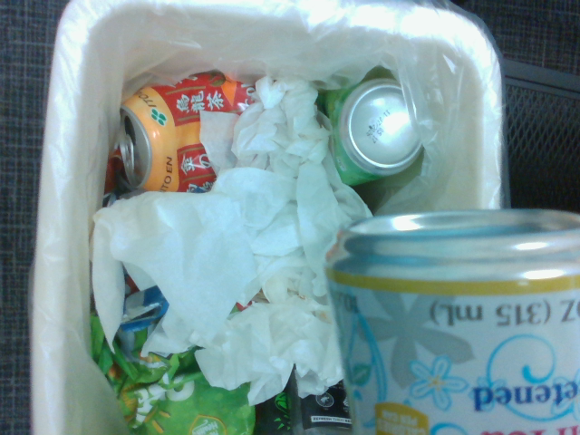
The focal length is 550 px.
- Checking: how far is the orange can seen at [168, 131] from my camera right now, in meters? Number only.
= 0.322
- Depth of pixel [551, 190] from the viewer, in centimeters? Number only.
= 68.4
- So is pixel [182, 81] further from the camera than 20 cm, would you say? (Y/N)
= Y
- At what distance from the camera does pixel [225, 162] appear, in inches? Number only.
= 13.8
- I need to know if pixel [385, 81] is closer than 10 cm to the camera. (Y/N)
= N
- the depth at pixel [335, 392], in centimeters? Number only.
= 34.0
